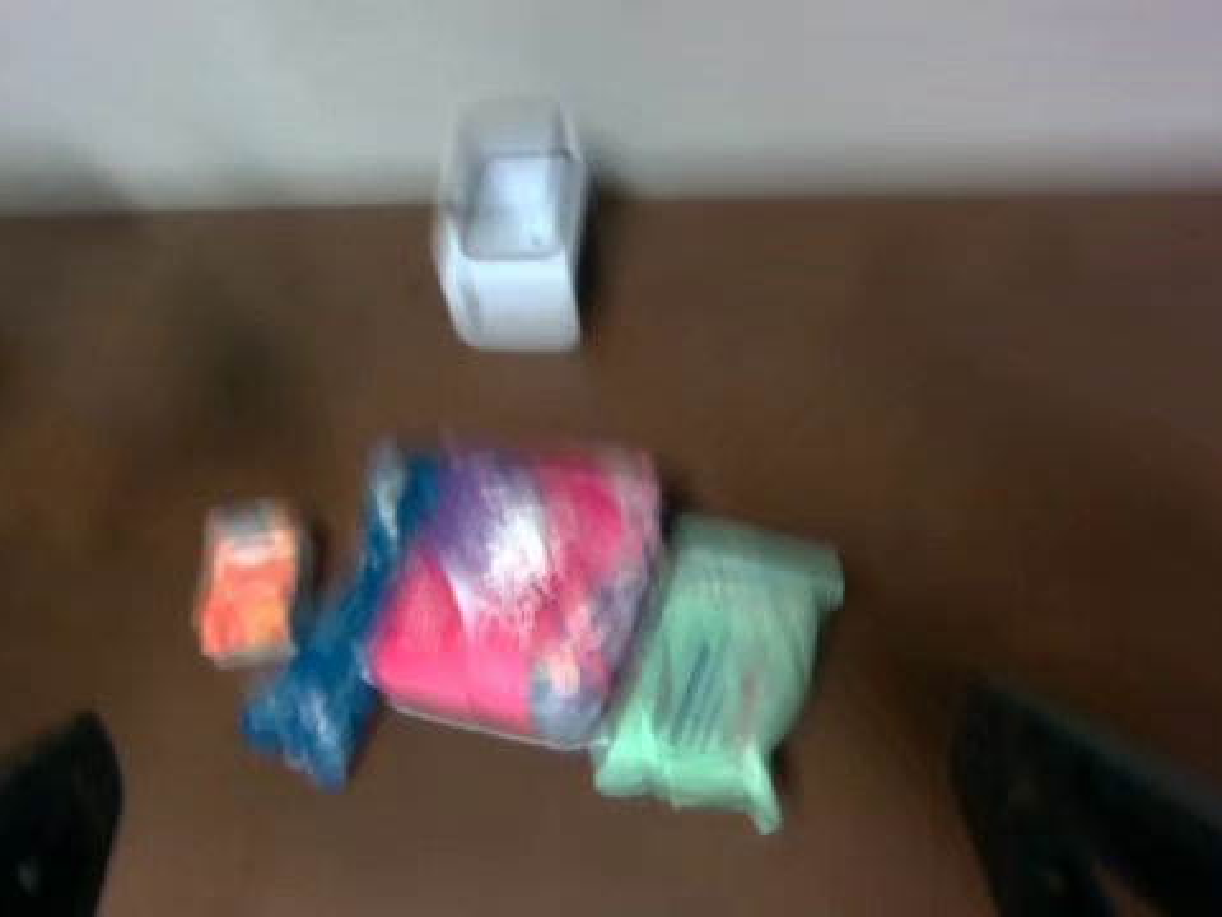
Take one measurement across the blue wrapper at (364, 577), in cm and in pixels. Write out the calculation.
Actual span ~ 17.8 cm
Opposite edges: (286, 764), (416, 456)
Apparent span = sqrt((416 - 286)**2 + (764 - 456)**2) = 334 px
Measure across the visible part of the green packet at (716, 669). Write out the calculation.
Actual span ~ 7.3 cm
Opposite edges: (641, 649), (806, 695)
Apparent span = sqrt((806 - 641)**2 + (695 - 649)**2) = 171 px
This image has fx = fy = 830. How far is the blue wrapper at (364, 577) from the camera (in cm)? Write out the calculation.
Distance from the camera = focal length * actual span / apparent span = 830 * 17.8 / 334 = 44.2 cm
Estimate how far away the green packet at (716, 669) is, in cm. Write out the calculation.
Distance from the camera = focal length * actual span / apparent span = 830 * 7.3 / 171 = 35.4 cm
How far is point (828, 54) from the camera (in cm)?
50.2
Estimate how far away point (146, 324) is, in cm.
67.8
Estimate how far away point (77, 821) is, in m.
0.086
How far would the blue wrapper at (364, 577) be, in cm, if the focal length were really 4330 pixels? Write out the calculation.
Distance from the camera = focal length * actual span / apparent span = 4330 * 17.8 / 334 = 230.8 cm
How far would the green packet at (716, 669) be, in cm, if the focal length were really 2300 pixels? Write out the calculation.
Distance from the camera = focal length * actual span / apparent span = 2300 * 7.3 / 171 = 98.2 cm
